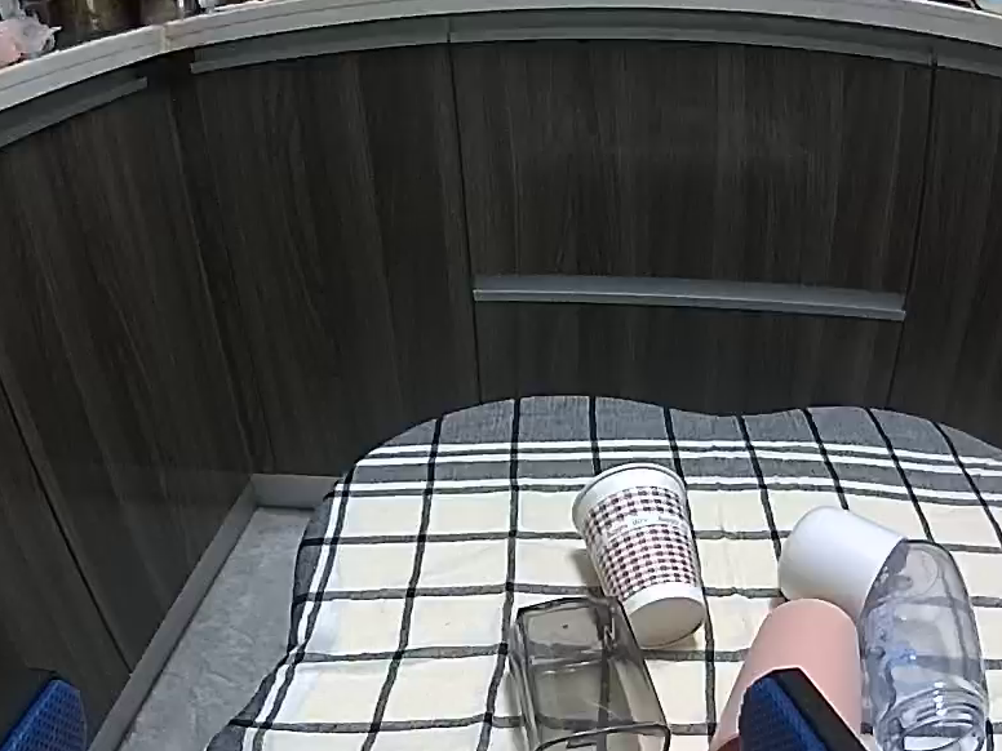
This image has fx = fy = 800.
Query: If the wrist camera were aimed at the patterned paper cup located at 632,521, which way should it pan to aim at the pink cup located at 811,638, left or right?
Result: right
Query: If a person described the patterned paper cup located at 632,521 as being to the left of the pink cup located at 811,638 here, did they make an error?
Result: no
